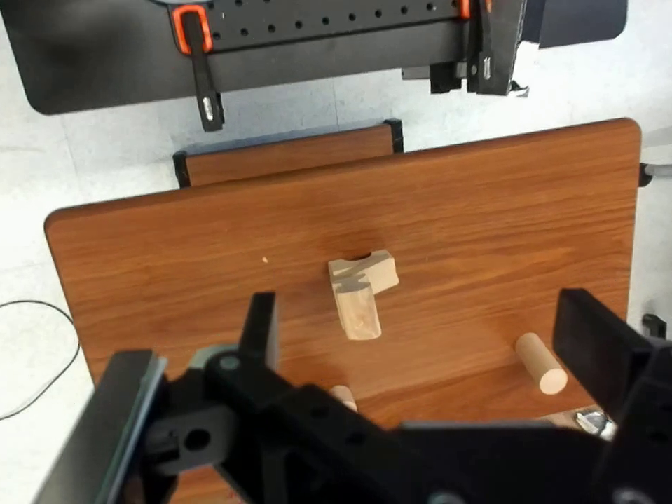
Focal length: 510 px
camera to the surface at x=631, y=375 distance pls About 12.4 centimeters.
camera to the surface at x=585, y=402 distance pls About 65.6 centimeters.
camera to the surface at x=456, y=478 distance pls About 7.4 centimeters.
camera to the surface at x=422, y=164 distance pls About 50.7 centimeters.
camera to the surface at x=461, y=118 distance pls About 129.7 centimeters.
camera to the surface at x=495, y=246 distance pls About 55.7 centimeters.
